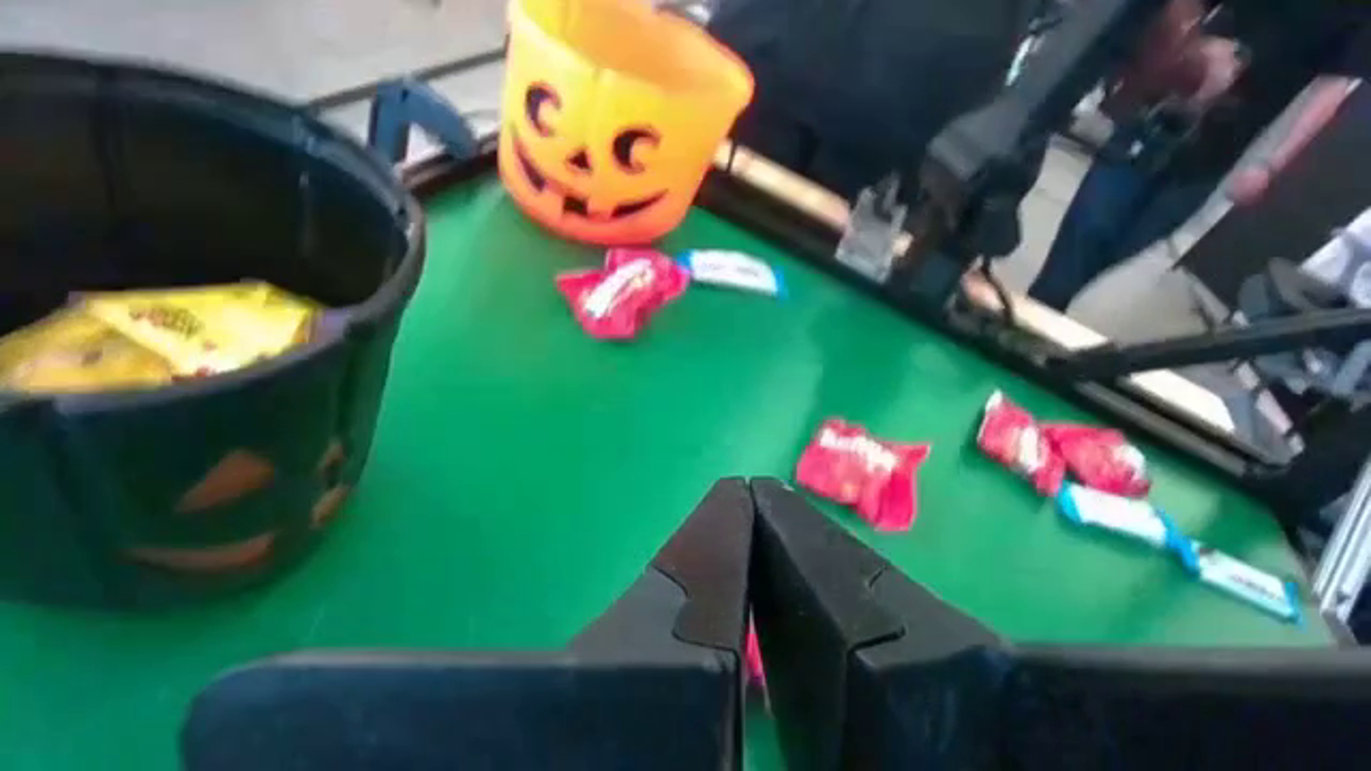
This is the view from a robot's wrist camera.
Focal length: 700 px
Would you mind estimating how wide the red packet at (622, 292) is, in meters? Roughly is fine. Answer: Approx. 0.08m
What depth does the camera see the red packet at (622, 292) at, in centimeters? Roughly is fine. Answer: Approx. 45cm
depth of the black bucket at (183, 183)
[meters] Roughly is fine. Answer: Approx. 0.28m
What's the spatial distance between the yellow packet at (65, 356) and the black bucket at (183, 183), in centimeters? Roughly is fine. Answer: Approx. 8cm
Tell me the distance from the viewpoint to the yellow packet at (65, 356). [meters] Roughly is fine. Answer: Approx. 0.24m
